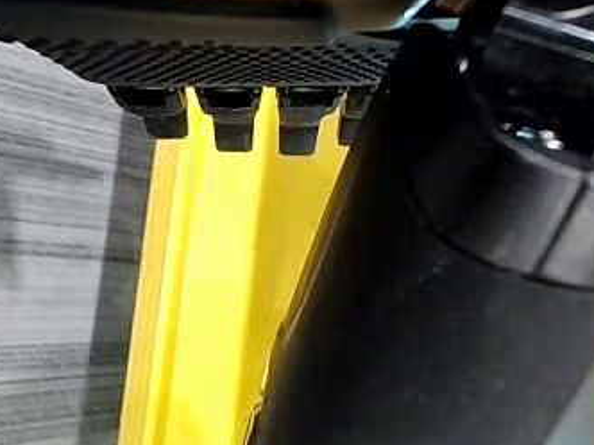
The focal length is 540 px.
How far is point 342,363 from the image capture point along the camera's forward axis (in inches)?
3.30

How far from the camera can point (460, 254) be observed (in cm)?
6.9

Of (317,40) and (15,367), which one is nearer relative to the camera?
(317,40)

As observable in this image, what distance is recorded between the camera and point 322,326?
8.5cm

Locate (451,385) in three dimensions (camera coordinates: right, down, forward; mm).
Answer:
(22, 22, 78)

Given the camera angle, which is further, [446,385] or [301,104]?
[301,104]

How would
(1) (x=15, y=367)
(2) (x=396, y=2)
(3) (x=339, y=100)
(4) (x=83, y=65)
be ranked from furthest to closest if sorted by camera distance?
(1) (x=15, y=367), (3) (x=339, y=100), (4) (x=83, y=65), (2) (x=396, y=2)

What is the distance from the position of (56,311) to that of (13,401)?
9.8 centimetres

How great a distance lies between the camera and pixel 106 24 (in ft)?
0.207

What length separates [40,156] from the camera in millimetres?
576

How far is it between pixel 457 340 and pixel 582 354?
1.7 cm

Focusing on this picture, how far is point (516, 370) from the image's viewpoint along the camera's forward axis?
76 mm

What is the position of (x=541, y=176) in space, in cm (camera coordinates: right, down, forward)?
(2.7, -0.5, 6.1)

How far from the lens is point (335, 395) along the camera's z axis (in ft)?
0.283

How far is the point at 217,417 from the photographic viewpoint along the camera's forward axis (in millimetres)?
512

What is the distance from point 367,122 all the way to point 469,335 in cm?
3.2

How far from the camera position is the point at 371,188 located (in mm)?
74

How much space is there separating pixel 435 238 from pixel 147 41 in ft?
0.155

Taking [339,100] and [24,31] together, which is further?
[339,100]

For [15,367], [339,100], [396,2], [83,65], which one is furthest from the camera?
[15,367]

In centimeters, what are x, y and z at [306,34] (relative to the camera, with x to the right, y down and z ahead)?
(0.1, -2.3, 6.6)

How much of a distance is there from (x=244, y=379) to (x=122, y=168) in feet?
0.951

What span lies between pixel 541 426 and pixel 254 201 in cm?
45.8
